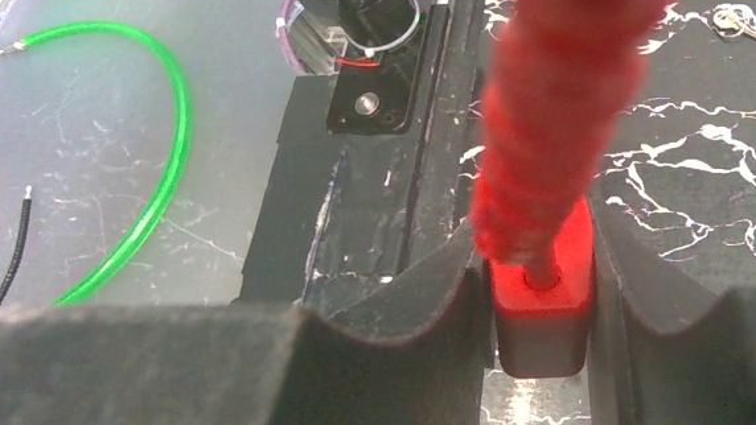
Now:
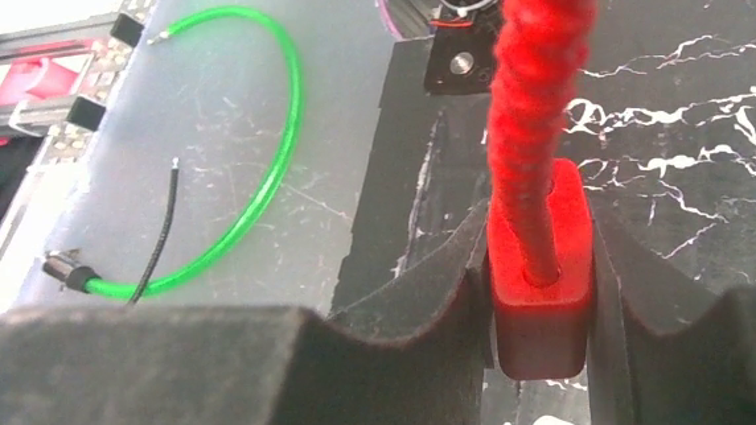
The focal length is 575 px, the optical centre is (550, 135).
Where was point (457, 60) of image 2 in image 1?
[363, 99]
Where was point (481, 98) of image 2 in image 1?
[385, 139]
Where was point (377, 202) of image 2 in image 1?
[271, 242]
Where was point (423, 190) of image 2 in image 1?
[322, 231]
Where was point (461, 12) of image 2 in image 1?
[369, 52]
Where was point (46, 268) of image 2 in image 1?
out of view
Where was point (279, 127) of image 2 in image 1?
[161, 158]
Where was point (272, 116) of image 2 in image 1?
[153, 146]
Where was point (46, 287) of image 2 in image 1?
out of view
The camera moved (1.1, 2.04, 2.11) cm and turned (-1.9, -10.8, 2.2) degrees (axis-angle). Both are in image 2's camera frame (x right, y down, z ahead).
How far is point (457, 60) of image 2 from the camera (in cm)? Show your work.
Match in image 1: (363, 99)
Lens distortion: small
With the camera's turn undone = (363, 99) rotated by (1.9, 10.8, -2.2) degrees = (475, 87)
Shift in y = 87 - 60 = 27 px
Pixels from centre = 87 - 135 = -48 px
Depth = (focal length × move down - pixels from centre × move ahead) / shift = (575 × 2.04 - (-48) × 2.11) / 27 = (1173 - (-101.28)) / 27 = 1274.28 / 27 = 47.2 cm
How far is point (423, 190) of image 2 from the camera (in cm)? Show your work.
Match in image 1: (322, 231)
Lens distortion: small
With the camera's turn undone = (322, 231) rotated by (1.9, 10.8, -2.2) degrees = (444, 213)
Shift in y = 213 - 190 = 23 px
Pixels from centre = 213 - 135 = 78 px
Depth = (focal length × move down - pixels from centre × move ahead) / shift = (575 × 2.04 - 78 × 2.11) / 23 = (1173 - 164.58) / 23 = 1008.42 / 23 = 43.8 cm
